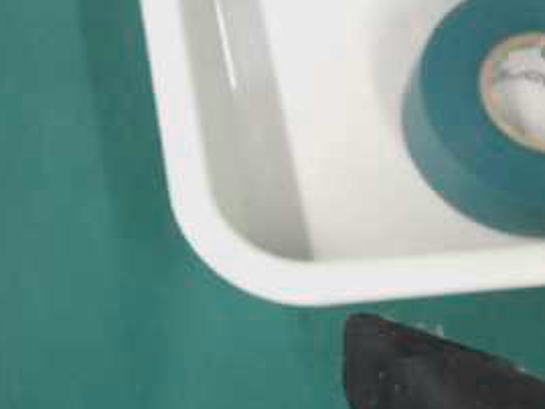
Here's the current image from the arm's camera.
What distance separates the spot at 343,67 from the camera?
382 mm

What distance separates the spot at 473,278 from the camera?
311 mm

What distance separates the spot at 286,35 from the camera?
384 mm

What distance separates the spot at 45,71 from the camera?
365 mm

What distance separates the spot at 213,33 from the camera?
375 mm

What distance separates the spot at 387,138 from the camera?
373 mm

